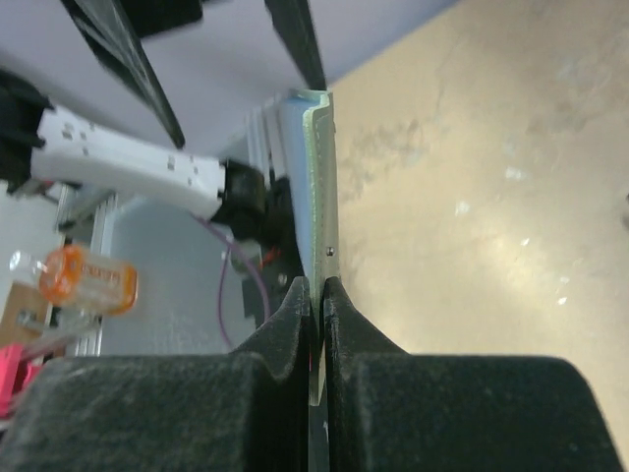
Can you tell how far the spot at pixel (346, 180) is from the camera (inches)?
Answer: Approximately 23.2 in
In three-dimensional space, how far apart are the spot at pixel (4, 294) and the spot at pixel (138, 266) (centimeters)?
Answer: Approximately 235.6 cm
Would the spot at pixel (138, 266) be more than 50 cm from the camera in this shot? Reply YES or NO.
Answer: YES
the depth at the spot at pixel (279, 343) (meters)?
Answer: Approximately 0.082 m
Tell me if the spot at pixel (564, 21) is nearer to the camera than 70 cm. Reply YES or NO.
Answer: YES
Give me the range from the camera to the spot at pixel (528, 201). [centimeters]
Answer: Approximately 43.3 cm
